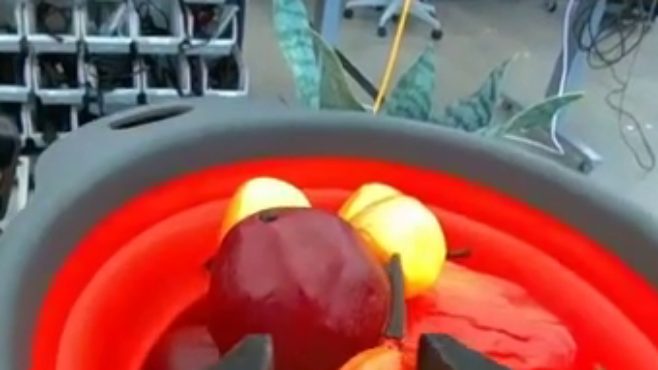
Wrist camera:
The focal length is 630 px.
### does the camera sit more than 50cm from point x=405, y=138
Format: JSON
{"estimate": false}

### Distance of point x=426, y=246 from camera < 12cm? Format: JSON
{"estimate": false}

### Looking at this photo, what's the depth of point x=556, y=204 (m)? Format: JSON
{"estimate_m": 0.221}

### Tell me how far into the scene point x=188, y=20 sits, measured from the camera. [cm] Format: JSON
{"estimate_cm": 203.5}

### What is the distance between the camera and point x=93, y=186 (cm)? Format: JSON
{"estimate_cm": 17.8}

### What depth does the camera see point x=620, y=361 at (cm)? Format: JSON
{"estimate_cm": 18.3}

